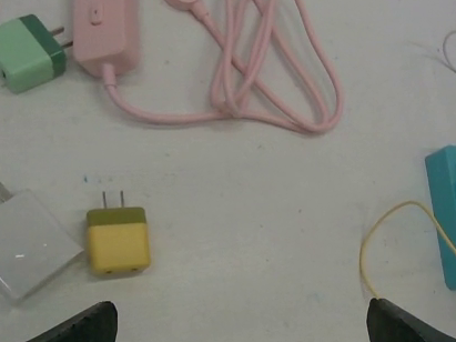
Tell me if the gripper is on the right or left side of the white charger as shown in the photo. Right.
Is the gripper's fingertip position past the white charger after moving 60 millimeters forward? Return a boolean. False
